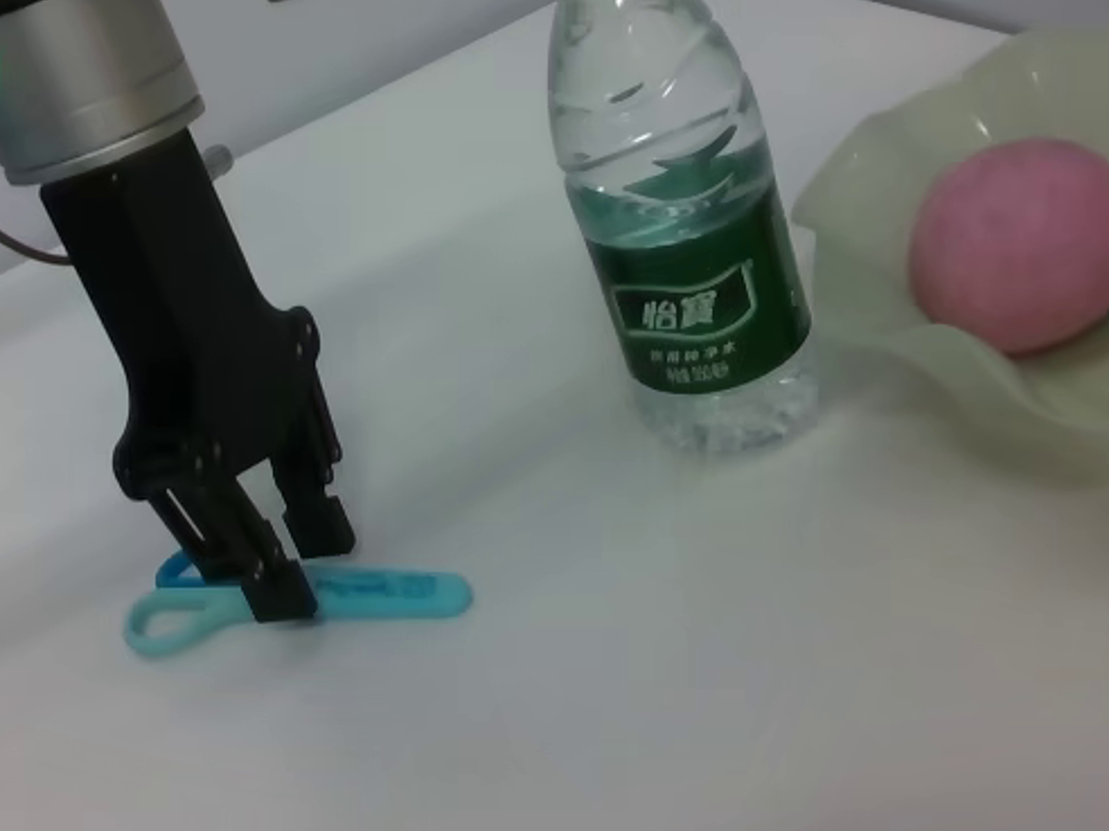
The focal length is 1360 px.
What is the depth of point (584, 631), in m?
0.384
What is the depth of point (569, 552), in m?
0.414
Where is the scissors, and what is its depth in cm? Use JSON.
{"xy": [393, 591], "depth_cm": 41.9}
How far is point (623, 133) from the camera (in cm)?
36.9
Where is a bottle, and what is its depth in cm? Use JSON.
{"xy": [684, 233], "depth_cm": 37.6}
